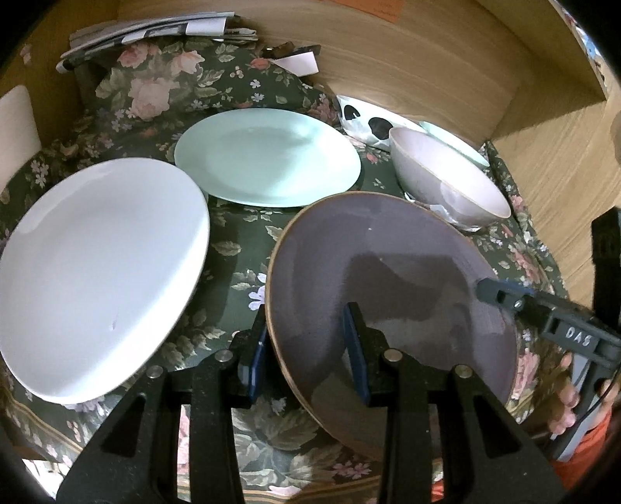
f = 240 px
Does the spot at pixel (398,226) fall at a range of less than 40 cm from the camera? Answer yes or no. yes
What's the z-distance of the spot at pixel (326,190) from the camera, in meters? approximately 0.196 m
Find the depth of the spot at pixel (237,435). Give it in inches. approximately 3.4 in
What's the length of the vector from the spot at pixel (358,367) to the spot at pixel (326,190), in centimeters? approximately 15.0 cm
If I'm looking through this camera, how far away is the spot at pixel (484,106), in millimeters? approximately 326 mm
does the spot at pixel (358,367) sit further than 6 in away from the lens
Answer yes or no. no
